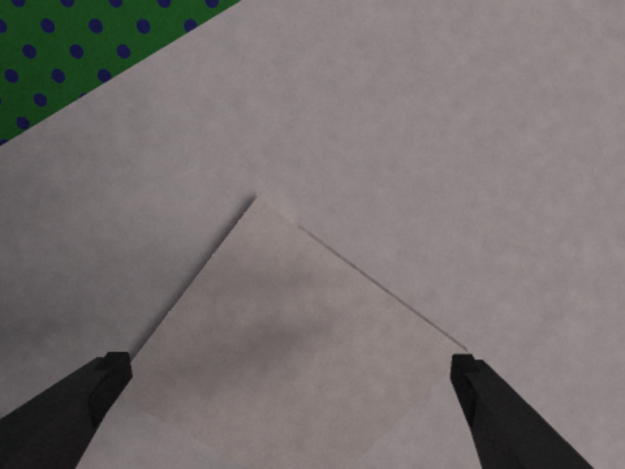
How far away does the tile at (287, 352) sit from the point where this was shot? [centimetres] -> ~16.9 centimetres
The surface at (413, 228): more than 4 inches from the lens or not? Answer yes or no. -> Yes
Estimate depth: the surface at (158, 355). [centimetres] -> ~17.2 centimetres
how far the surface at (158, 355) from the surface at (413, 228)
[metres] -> ~0.107 metres
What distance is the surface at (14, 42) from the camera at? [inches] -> ~5.6 inches
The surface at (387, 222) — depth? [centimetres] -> ~15.4 centimetres
